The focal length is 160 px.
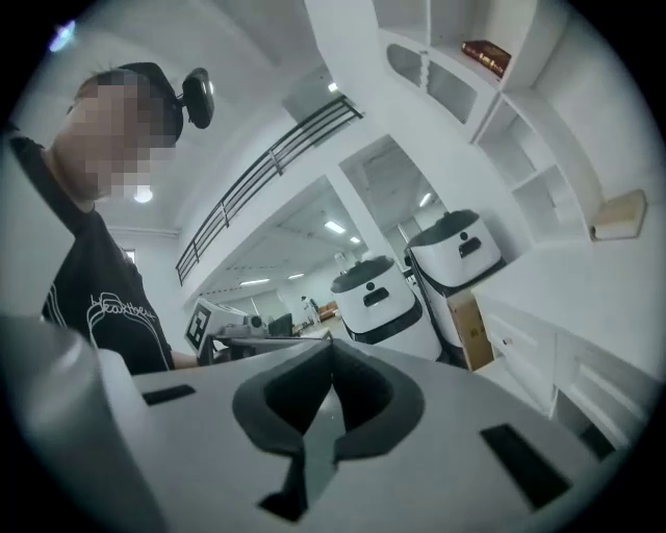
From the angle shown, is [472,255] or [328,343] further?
[472,255]

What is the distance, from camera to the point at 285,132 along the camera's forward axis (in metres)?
2.187

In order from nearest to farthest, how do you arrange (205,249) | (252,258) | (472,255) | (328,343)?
(328,343) < (472,255) < (205,249) < (252,258)

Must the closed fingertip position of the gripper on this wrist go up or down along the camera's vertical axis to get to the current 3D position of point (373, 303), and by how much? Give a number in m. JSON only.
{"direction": "down", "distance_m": 0.187}

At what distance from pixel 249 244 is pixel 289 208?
102.2 centimetres

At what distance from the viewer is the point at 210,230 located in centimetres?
280.7

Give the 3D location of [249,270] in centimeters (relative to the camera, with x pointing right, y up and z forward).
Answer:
(-230.2, -13.9, 397.5)

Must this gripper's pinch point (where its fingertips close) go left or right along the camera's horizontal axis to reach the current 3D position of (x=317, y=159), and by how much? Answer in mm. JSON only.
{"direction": "left", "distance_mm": 196}

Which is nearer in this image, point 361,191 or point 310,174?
point 310,174

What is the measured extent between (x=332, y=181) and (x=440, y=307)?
67.62 inches

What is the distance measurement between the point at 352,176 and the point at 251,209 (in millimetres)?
1627

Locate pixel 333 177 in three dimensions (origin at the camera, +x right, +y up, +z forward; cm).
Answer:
(-0.3, 106.4, 176.1)

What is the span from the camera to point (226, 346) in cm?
14.7

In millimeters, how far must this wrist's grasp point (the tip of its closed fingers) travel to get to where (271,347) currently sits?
69

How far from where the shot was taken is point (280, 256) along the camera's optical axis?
163.11 inches

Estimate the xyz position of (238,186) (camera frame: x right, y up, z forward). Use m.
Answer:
(-1.770, 1.459, 2.492)

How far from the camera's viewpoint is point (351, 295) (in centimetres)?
97.4

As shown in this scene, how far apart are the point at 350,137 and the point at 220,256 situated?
9.297 ft

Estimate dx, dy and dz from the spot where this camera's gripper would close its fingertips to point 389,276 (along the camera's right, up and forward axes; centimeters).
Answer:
(36.1, -1.9, 85.3)

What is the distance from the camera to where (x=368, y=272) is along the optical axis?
3.184ft

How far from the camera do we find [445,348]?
93.6 cm

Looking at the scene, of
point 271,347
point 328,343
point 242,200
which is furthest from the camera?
point 242,200

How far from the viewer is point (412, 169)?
107.46 inches

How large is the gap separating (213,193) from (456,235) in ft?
13.410

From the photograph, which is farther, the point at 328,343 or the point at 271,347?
the point at 271,347

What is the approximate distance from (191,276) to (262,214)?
260.7 centimetres

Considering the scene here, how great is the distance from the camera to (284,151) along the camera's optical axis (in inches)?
84.64
